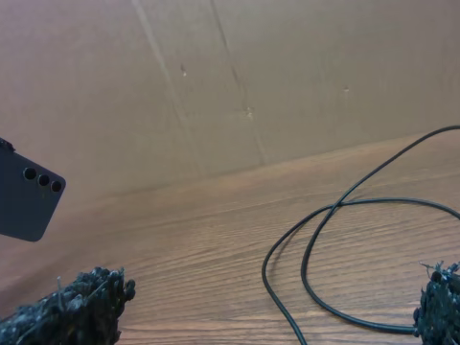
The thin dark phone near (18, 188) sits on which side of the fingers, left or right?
left
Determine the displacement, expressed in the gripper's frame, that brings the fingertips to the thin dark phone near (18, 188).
left 251 millimetres, then down 67 millimetres, then forward 190 millimetres
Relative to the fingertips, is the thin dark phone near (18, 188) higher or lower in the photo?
higher
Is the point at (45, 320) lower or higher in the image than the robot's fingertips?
lower
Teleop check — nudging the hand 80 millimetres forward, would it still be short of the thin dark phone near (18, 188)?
yes
